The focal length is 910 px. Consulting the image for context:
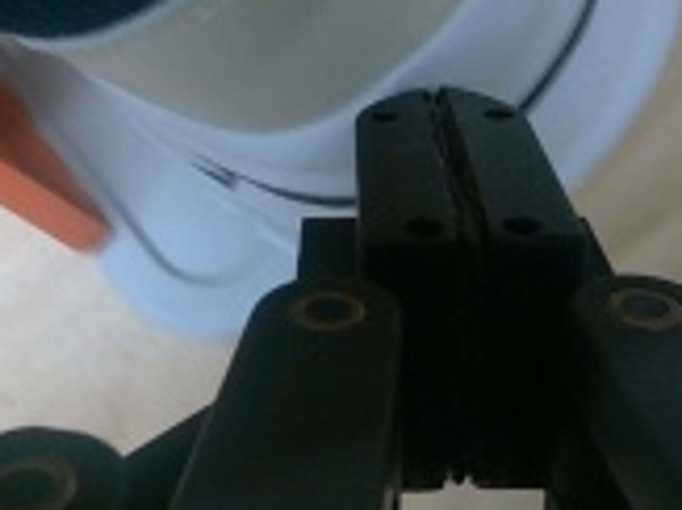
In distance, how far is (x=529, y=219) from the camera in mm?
85

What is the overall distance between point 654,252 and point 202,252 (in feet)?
0.251

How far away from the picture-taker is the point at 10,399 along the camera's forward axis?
18.2cm

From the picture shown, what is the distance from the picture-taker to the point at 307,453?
0.206 feet

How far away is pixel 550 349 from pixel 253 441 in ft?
0.109

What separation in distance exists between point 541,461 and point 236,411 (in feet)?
0.119

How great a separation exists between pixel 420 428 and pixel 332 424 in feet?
0.083

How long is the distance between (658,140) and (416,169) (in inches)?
2.58

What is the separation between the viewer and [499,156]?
97 mm

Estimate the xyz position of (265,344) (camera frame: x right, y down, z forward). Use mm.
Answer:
(-6, 7, 74)

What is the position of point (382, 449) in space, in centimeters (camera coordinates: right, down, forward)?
(0.3, 1.3, 6.3)

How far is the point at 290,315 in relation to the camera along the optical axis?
7.8cm

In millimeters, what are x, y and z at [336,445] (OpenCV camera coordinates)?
(0, 13, 63)

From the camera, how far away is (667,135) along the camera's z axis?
0.470ft

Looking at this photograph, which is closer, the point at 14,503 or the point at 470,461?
the point at 14,503

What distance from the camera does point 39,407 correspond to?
17.9 centimetres

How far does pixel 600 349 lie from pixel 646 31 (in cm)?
8.5

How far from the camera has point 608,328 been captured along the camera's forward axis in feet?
0.247

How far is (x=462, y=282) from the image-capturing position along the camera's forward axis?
84 millimetres
